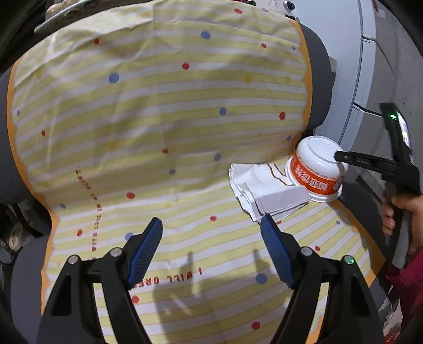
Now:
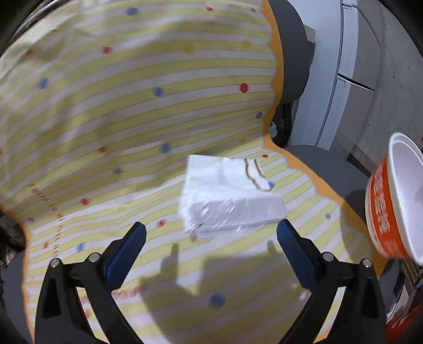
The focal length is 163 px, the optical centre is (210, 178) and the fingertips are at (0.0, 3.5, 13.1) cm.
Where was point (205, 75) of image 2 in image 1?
[256, 103]
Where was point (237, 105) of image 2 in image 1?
[275, 129]
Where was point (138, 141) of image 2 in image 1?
[197, 148]
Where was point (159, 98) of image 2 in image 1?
[222, 116]
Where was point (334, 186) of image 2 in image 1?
[343, 202]
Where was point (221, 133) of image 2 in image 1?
[260, 150]
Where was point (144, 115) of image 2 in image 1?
[208, 128]
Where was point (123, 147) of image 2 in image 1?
[183, 152]
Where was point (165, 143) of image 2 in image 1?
[218, 153]
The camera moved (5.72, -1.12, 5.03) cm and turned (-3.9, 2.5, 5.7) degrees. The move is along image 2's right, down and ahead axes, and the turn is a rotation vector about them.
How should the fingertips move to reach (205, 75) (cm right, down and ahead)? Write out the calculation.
Same point in image 1: (256, 103)
Lens distortion: too large to triangulate
Depth by eye ≈ 17.6 cm
Right of the camera ≈ -0.8 cm
Down from the camera ≈ -12.9 cm
Offset = (right, down, depth) - fingertips = (-0.8, -12.9, 17.6) - (0.0, 3.5, 13.1) = (-0.8, -16.4, 4.5) cm
Would closing now pinch that exact spot? no
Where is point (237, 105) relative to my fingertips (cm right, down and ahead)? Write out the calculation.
Same point in image 1: (275, 129)
Lens distortion: too large to triangulate
Depth by eye ≈ 22.1 cm
Right of the camera ≈ 3.9 cm
Down from the camera ≈ -10.6 cm
Offset = (right, down, depth) - fingertips = (3.9, -10.6, 22.1) - (0.0, 3.5, 13.1) = (3.9, -14.1, 9.0) cm
Would closing now pinch that exact spot? no
